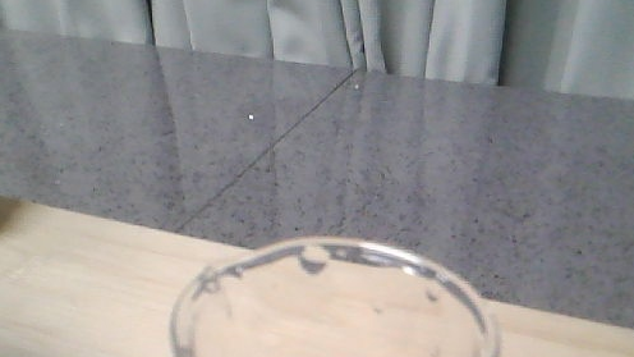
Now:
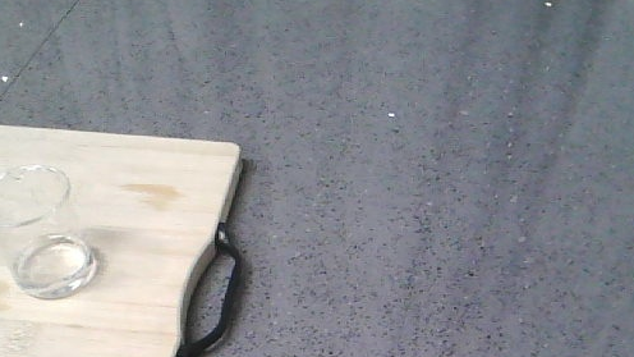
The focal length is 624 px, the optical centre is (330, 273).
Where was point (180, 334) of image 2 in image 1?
out of view
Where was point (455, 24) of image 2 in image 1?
out of view
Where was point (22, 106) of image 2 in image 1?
[240, 218]
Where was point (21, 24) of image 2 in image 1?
[250, 117]
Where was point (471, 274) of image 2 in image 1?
out of view
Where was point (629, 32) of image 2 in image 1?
out of view
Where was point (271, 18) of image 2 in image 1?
[605, 140]
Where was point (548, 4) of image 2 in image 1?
out of view
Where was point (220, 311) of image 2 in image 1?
out of view
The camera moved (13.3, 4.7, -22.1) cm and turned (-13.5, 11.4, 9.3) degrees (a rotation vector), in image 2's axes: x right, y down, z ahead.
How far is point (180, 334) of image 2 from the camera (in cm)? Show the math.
Match in image 1: out of view, so can't triangulate
Estimated depth ≈ 34.6 cm
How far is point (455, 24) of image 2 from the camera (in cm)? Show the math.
Match in image 1: out of view, so can't triangulate
Estimated depth ≈ 62.3 cm
